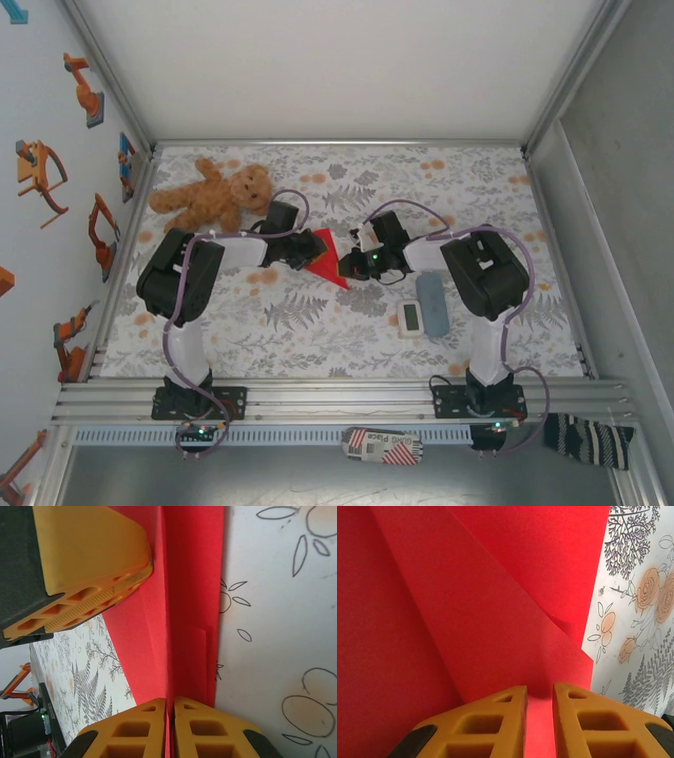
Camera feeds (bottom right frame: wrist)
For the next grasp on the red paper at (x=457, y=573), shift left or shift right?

left

